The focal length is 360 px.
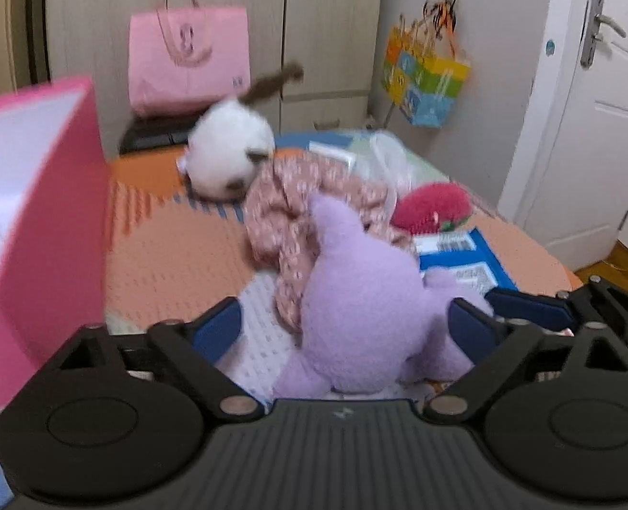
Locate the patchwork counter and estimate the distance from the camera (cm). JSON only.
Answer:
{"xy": [174, 253], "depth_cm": 24.9}

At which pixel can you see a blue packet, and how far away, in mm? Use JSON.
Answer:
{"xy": [467, 263], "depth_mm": 224}

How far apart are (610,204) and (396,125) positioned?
0.894 m

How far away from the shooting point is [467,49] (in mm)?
727

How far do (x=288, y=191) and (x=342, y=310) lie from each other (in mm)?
88

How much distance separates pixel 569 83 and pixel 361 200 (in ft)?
2.568

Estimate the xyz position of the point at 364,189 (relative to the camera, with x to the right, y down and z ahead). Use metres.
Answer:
(0.030, -0.040, 0.212)

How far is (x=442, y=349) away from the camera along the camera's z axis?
16.5 cm

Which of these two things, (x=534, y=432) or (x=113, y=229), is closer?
(x=534, y=432)

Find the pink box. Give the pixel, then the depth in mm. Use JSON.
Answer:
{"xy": [40, 220], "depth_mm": 111}

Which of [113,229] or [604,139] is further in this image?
[604,139]

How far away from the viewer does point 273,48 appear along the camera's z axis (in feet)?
3.063

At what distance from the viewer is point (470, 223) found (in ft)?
0.998

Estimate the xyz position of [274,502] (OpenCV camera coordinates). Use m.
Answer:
(-0.006, 0.035, 0.042)

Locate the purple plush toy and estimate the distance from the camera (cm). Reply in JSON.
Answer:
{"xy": [361, 306], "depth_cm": 15.5}

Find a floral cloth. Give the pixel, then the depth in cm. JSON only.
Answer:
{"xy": [290, 210], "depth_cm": 21.5}

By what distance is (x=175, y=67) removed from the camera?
0.739m

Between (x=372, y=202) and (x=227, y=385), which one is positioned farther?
(x=372, y=202)

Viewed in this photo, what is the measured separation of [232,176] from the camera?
0.273 metres

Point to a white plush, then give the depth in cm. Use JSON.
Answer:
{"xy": [230, 157], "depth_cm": 26.8}

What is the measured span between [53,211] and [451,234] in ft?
0.817

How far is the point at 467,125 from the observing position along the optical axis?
812mm

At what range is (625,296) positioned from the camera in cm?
13.8
